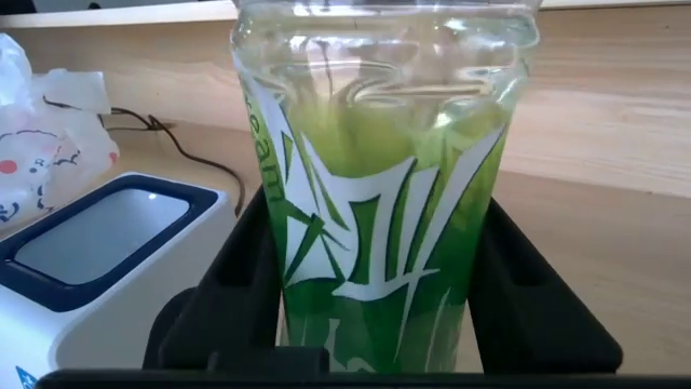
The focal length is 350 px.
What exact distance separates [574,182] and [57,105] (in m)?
0.55

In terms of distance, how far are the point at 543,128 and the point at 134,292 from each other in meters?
0.38

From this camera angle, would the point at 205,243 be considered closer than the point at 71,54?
Yes

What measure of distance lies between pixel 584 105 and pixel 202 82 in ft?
1.69

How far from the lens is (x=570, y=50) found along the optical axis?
32.6cm

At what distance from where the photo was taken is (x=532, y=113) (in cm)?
36.4

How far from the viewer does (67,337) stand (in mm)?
131

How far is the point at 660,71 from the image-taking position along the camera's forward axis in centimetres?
30.4

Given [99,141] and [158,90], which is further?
[158,90]

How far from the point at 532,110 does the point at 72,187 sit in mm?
468

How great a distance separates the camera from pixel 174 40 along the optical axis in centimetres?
55.0

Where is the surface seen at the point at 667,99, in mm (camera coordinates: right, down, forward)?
(284, -84, 309)

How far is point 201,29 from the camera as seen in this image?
20.39 inches

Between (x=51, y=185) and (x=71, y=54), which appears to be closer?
(x=51, y=185)

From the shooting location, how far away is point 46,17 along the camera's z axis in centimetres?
52.6

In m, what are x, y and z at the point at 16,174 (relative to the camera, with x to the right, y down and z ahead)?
(-0.287, -0.018, 0.306)

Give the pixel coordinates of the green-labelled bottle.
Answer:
[378,216]

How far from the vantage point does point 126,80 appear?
2.131ft
